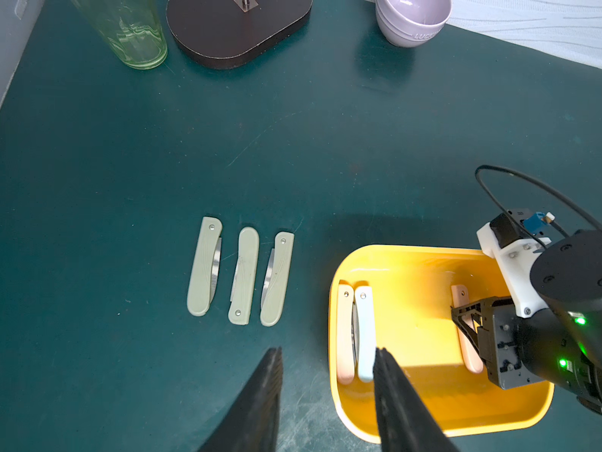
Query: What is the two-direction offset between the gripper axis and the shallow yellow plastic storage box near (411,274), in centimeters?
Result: 10.2 cm right, then 11.4 cm down.
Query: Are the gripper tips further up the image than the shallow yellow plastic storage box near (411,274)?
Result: No.
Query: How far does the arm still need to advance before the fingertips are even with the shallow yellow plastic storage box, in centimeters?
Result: 19.9 cm.
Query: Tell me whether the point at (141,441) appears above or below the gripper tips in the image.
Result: Below.
